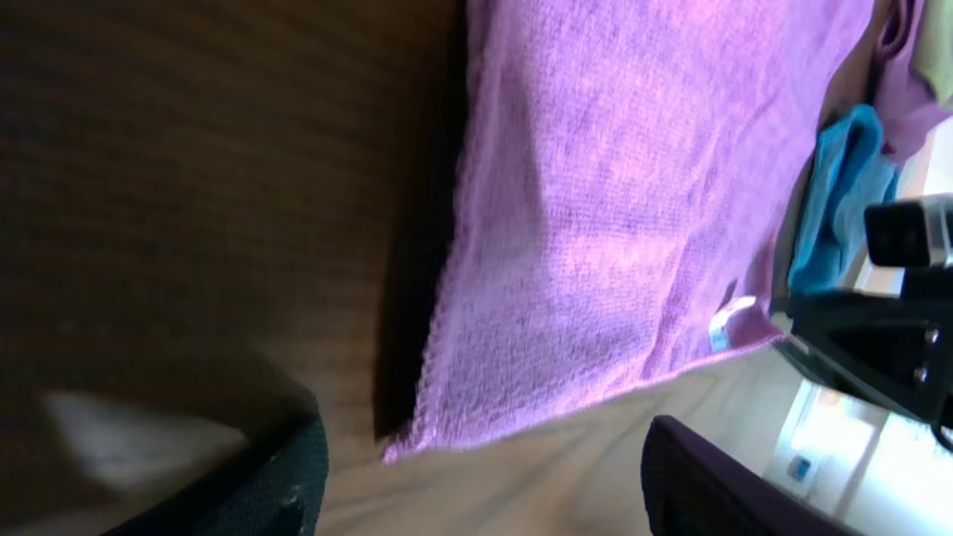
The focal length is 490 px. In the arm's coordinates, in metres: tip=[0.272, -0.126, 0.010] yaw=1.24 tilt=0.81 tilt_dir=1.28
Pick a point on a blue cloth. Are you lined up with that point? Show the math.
Blue cloth: pixel (855, 176)
Going straight down, the gripper lands at: (459, 428)
Offset right in the image ≈ 0.427 m
Offset up in the image ≈ -0.019 m, ignoring height (the point only appears above the landing spot because of the viewpoint)
Image right, in the arm's axes = (cos(yaw), sin(yaw)) = (cos(1.24), sin(1.24)) = (0.325, 0.946)
Image up, in the arm's axes = (-sin(yaw), cos(yaw)) = (-0.946, 0.325)
Move = offset right * image right + offset up * image up = 0.427 * (0.325, 0.946) + (-0.019) * (-0.946, 0.325) = (0.157, 0.398) m
New position = tip + move = (0.272, -0.126) + (0.157, 0.398) = (0.429, 0.272) m
Distance to move = sqrt(0.157^2 + 0.398^2) = 0.428 m
Lined up (within 0.02 m)? 0.428 >= 0.02, so no
